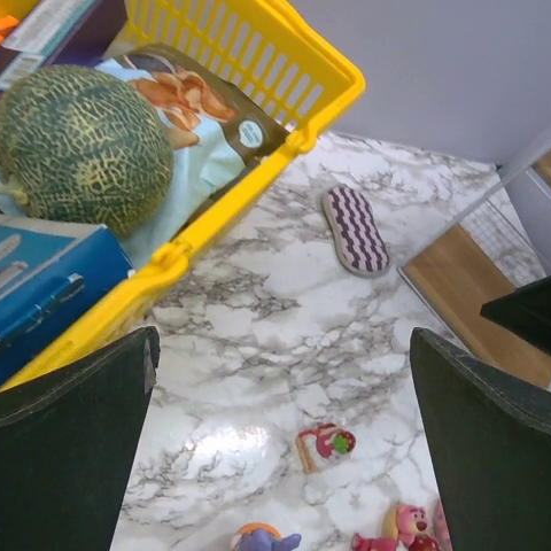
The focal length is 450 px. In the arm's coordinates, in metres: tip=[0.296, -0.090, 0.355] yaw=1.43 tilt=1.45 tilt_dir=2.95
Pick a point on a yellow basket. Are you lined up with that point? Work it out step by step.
Yellow basket: at (256, 43)
Where the gripper would land if lowered straight down: (135, 480)
Error right in the image ~ 0.015 m
Error up in the image ~ 0.389 m
Image right, in the arm's axes = (cos(yaw), sin(yaw)) = (cos(1.43), sin(1.43)) = (0.140, 0.990)
Image up, in the arm's axes = (-sin(yaw), cos(yaw)) = (-0.990, 0.140)
Move = error right * image right + error up * image up = 0.015 * (0.140, 0.990) + 0.389 * (-0.990, 0.140) = (-0.383, 0.069) m
Goal = tip + move = (0.296, -0.090) + (-0.383, 0.069) = (-0.087, -0.021) m
Distance to move = sqrt((-0.383)**2 + 0.069**2) = 0.389 m
Lined up (within 0.02 m)? 0.389 >= 0.02, so no
